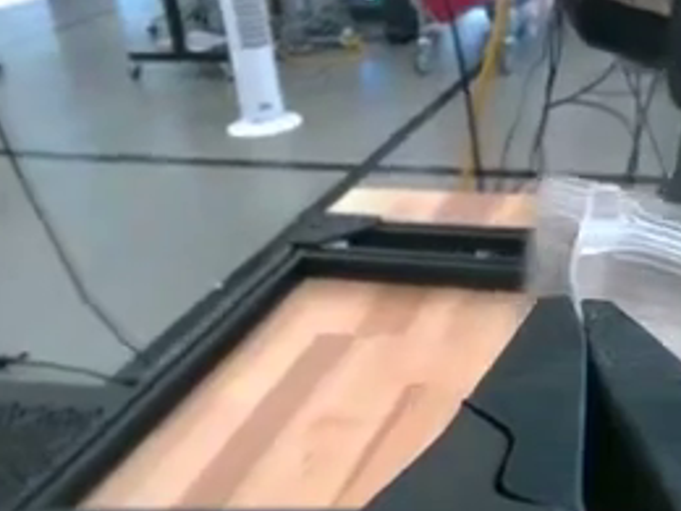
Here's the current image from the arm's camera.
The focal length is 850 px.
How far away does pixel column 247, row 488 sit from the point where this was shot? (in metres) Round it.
0.5 m
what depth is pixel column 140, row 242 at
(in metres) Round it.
2.8 m
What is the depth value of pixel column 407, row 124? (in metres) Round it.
3.5 m
